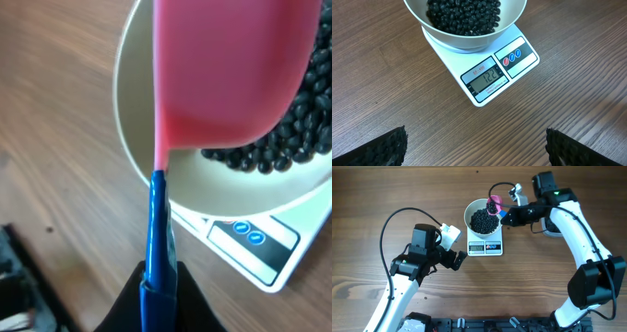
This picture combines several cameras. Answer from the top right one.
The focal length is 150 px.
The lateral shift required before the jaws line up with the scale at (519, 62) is 7.1 cm right.
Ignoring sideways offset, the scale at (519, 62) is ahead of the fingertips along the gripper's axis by 18.9 cm.
